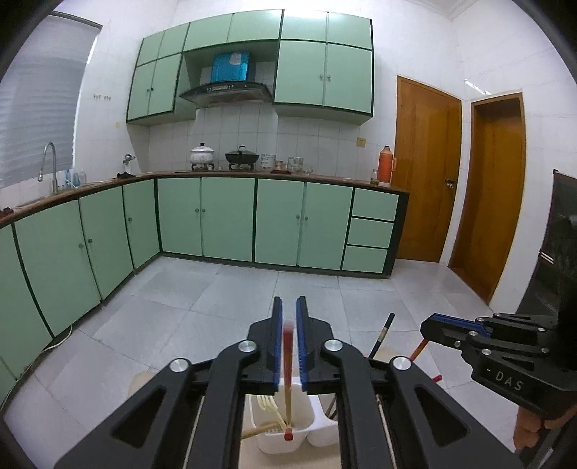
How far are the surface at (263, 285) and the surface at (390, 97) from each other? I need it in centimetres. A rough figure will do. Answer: 217
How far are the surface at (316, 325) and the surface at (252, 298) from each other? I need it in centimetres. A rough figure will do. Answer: 143
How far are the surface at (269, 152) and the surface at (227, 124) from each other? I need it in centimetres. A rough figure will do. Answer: 55
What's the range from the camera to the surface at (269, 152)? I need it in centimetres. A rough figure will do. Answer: 203
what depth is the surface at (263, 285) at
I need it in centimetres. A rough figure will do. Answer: 163
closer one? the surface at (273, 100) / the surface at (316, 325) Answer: surface at (316, 325)
